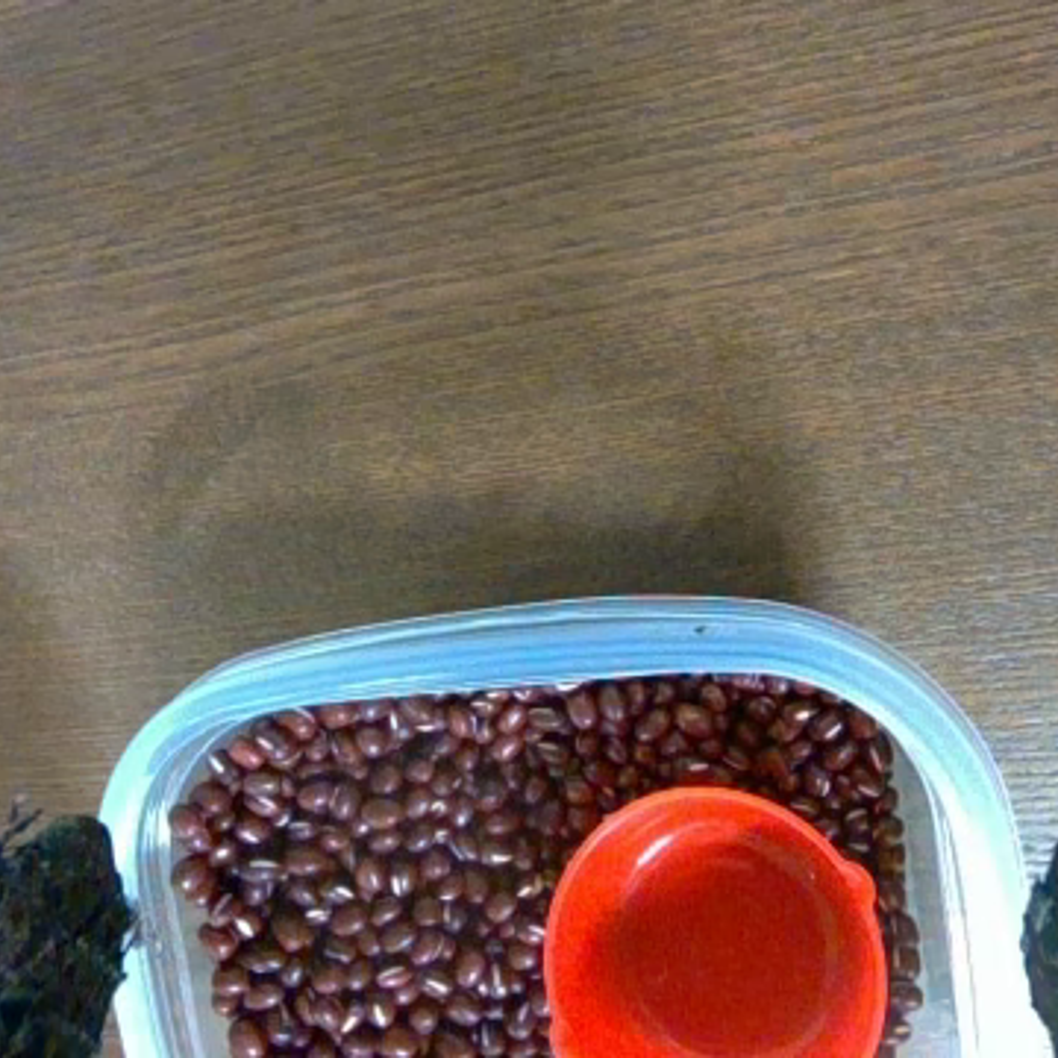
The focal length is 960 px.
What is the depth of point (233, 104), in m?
0.238
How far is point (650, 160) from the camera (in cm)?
21.8
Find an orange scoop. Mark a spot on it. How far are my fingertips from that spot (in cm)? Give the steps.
Where the fingertips would meet: at (586, 877), depth ≈ 9.5 cm
Orange scoop: at (709, 930), depth ≈ 17.3 cm
Forward = object depth − fingertip depth = 17.3 − 9.5 = 7.8 cm
Right of the fingertips ≈ 2.2 cm
Down from the fingertips ≈ 3.8 cm
Straight-line distance = √(forward² + right² + down²) = √(7.8² + 2.2² + 3.8²) = 9.0 cm
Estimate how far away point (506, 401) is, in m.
0.230
